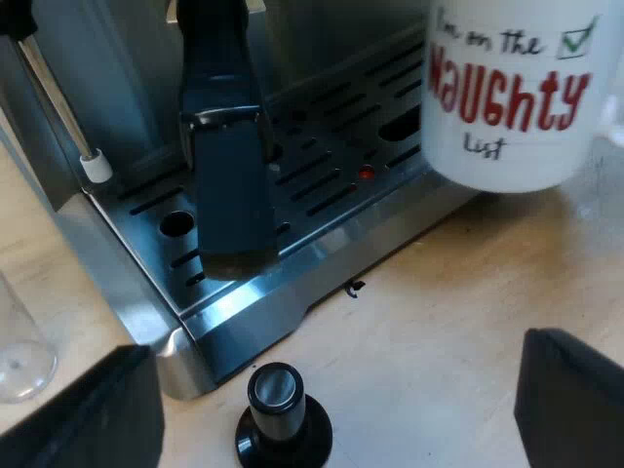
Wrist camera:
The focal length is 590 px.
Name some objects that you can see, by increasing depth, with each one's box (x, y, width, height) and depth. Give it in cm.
1. silver espresso machine: [0, 0, 475, 399]; 16.2 cm
2. black portafilter: [177, 0, 101, 280]; 17.1 cm
3. white mug: [421, 0, 203, 192]; 23.6 cm
4. black coffee tamper: [236, 363, 96, 105]; 26.5 cm
5. clear glass cup: [0, 271, 58, 132]; 32.2 cm

